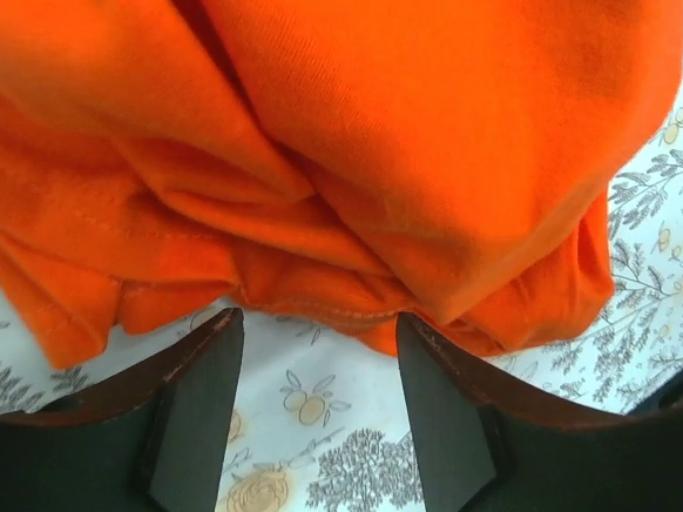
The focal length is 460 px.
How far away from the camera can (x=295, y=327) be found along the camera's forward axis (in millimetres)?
176

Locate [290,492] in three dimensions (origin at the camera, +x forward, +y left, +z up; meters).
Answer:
(0.194, 0.022, -0.102)

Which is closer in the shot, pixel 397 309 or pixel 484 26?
pixel 484 26

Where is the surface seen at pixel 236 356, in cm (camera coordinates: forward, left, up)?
(13.9, 3.2, -3.1)

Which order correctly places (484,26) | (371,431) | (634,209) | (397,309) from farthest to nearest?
(634,209), (371,431), (397,309), (484,26)

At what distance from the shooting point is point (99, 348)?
0.383 feet

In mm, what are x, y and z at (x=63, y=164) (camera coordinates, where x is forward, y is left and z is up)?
(104, 64, 21)

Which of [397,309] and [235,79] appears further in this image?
[397,309]

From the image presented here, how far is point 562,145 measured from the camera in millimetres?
104

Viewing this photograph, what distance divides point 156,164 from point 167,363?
0.139ft

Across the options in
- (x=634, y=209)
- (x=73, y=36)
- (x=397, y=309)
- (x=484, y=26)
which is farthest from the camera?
(x=634, y=209)

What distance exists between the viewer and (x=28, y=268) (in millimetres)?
105

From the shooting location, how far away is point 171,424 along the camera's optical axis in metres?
0.080

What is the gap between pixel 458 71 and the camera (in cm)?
8.9

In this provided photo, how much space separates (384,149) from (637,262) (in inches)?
9.77

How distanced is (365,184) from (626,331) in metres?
0.261

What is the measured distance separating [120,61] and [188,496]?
3.21 inches

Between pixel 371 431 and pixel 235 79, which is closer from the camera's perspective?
pixel 235 79

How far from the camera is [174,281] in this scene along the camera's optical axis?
120 millimetres

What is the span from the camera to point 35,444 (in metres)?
0.043

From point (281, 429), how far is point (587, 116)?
0.152 m

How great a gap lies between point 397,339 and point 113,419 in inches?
3.99

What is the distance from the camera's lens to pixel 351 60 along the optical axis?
3.03 inches
